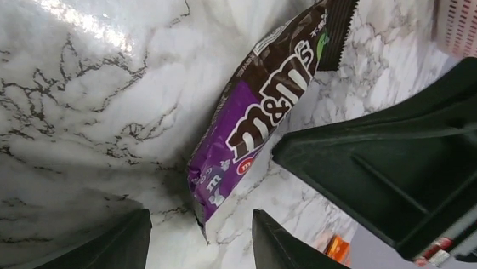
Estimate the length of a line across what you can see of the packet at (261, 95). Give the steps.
Physical size ≈ 3.2 cm
Edge pixels: (235, 73), (285, 115)
Size in pixels = √((285 - 235)² + (115 - 73)²) = 65 px
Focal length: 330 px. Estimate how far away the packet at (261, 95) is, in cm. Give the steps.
Depth = focal length × physical size / size in pixels = 330 × 3.2 / 65 = 16.2 cm
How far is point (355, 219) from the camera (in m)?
0.167
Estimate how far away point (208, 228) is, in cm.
20.4
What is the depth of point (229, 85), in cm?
15.5
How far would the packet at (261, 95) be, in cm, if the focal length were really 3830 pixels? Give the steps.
Depth = focal length × physical size / size in pixels = 3830 × 3.2 / 65 = 188.6 cm
